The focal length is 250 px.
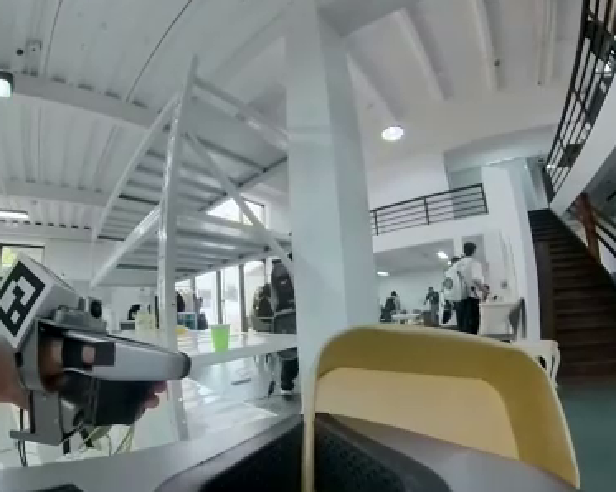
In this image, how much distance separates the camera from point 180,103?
0.708 m

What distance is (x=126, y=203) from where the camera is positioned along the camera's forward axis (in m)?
1.433

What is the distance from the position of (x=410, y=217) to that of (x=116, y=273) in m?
6.393

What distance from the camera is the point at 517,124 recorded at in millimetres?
4788

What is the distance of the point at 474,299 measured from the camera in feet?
9.649

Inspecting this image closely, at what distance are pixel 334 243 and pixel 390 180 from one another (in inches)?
262.32

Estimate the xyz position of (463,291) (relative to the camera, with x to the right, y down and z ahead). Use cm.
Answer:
(213.0, 56.6, 302.6)

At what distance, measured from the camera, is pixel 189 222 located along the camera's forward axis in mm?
758

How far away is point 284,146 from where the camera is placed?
1.145m

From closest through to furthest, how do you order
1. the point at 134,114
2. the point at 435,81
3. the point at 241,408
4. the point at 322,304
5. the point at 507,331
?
the point at 322,304 → the point at 241,408 → the point at 134,114 → the point at 507,331 → the point at 435,81

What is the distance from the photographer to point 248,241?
1.099 metres

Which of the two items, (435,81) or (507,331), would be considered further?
(435,81)

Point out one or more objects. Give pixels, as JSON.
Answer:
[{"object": "thin yellow wall", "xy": [453, 392]}]

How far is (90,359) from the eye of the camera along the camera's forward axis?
5.49 inches

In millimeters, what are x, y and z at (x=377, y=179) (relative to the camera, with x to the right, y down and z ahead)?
(1971, -1960, 7057)

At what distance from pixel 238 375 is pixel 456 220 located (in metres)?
5.764

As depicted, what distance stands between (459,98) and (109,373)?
301.77 inches

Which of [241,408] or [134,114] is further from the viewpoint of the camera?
[134,114]
